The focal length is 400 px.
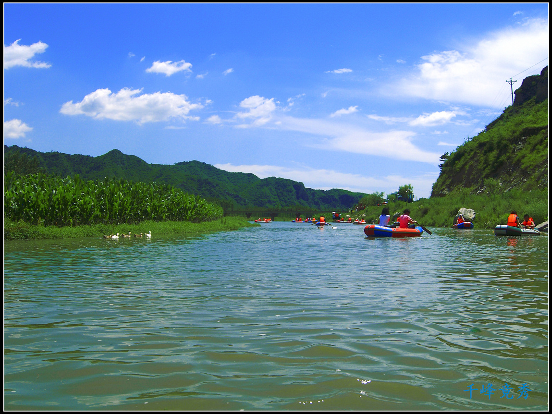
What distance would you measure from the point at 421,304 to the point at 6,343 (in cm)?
584

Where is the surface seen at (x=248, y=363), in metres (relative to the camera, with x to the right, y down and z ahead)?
(-0.27, 1.55, 3.97)

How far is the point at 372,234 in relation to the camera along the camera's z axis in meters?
24.6

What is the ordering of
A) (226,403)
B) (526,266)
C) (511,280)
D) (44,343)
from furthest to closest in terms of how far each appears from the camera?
(526,266) → (511,280) → (44,343) → (226,403)

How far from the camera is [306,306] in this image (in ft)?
21.1

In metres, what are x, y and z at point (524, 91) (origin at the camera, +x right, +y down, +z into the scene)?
(46.04, -21.36, 74.23)

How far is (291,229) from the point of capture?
56.1 metres

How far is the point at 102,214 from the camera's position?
3198 centimetres

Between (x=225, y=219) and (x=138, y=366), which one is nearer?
(x=138, y=366)

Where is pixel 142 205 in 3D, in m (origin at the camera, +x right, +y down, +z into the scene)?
(-12.55, -0.10, 37.73)

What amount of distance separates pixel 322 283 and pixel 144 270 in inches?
200

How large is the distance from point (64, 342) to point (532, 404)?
186 inches

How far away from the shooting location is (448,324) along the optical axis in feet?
17.6

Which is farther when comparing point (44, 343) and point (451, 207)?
point (451, 207)

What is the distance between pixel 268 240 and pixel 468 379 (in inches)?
907

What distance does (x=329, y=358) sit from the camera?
4.12 m

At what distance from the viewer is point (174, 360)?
405 centimetres

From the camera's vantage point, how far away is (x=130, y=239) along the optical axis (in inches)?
961

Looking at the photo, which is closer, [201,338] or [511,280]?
[201,338]

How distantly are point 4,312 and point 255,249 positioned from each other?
13167 mm

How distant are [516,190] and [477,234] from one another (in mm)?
16386

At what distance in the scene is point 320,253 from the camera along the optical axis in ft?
52.7

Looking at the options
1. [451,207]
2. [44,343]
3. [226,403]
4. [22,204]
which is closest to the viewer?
[226,403]
